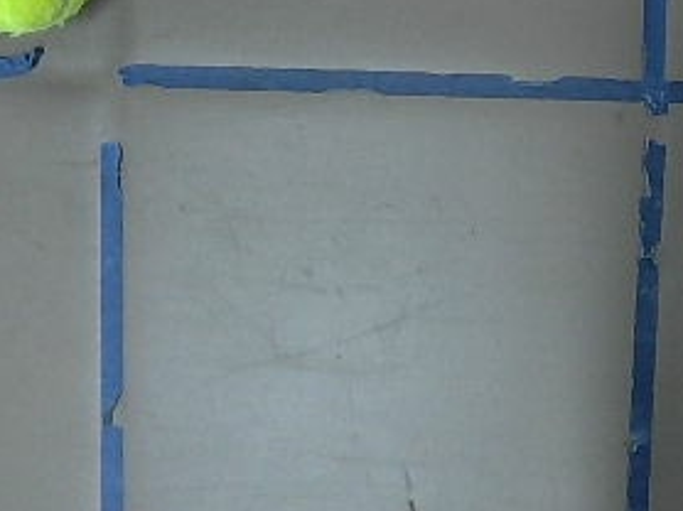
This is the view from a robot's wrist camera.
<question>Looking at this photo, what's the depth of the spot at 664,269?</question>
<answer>492 mm</answer>
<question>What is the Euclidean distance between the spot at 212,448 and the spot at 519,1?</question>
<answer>246 mm</answer>
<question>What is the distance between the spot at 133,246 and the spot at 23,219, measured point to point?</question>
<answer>51 mm</answer>
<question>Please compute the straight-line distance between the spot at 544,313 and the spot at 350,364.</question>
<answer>91 mm</answer>
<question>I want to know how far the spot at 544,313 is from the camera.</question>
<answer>504 mm</answer>
